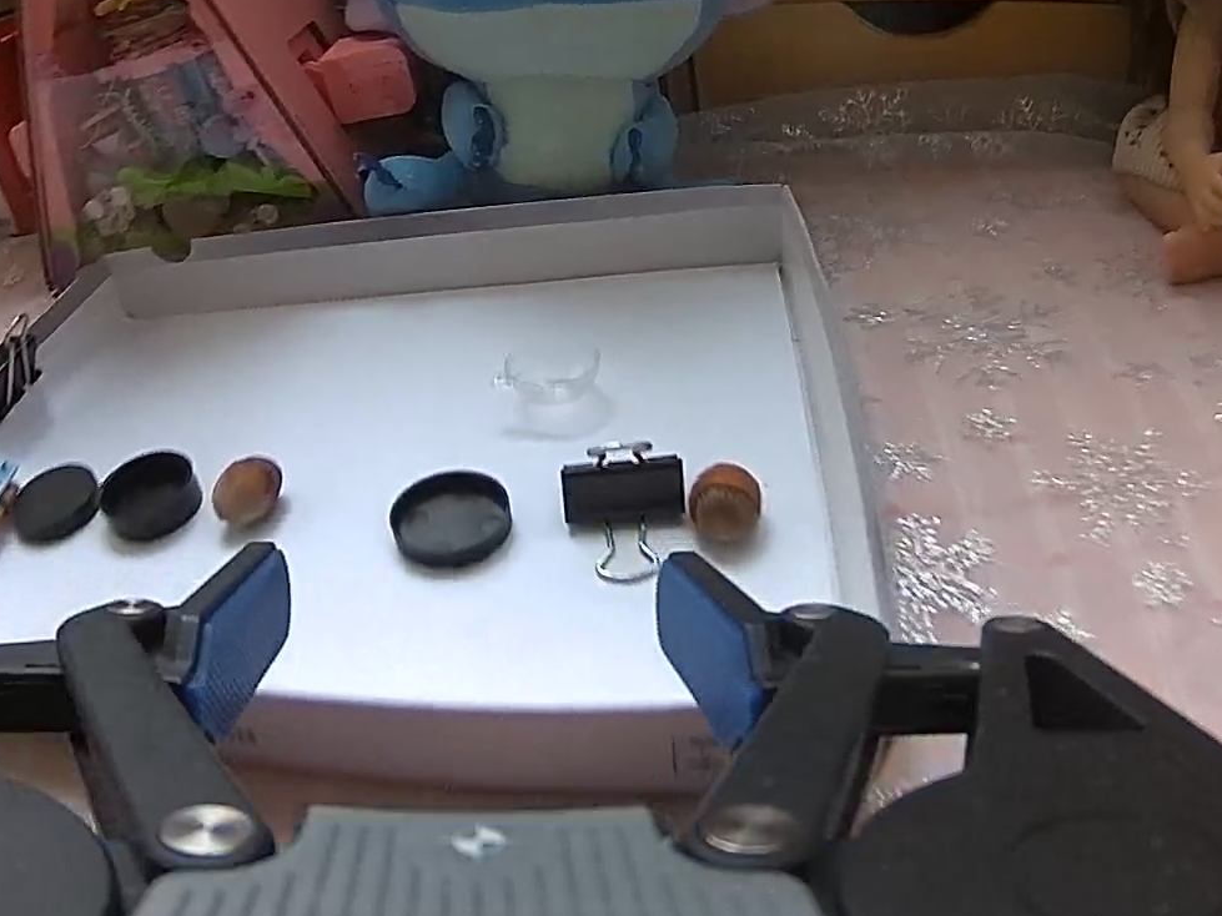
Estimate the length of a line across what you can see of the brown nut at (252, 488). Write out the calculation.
Actual size ~ 2.5 cm
Edge pixels: (220, 520), (278, 463)
Size in the image = sqrt((278 - 220)**2 + (520 - 463)**2) = 81 px
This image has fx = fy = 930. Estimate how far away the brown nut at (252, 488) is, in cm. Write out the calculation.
Depth = focal length * actual size / size in the image = 930 * 2.5 / 81 = 28.7 cm
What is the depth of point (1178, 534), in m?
0.19
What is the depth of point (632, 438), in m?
0.28
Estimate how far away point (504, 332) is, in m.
0.34
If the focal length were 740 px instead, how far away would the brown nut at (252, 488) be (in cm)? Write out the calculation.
Depth = focal length * actual size / size in the image = 740 * 2.5 / 81 = 22.8 cm
